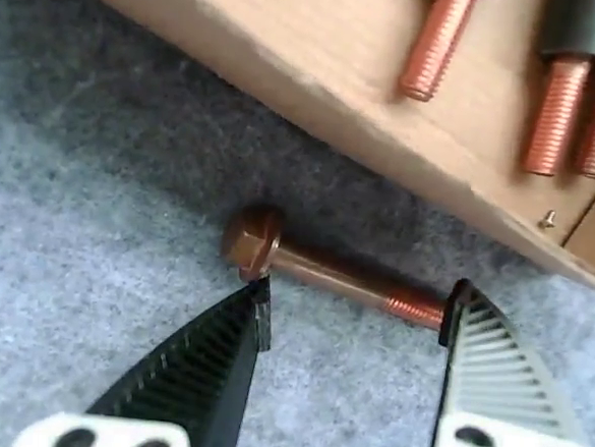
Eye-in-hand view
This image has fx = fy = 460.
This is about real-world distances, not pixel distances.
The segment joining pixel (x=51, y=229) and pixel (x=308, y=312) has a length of 2.6 in.
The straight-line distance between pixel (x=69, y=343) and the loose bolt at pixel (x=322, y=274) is 2.5 in.
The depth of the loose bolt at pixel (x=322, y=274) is 4.6 in.
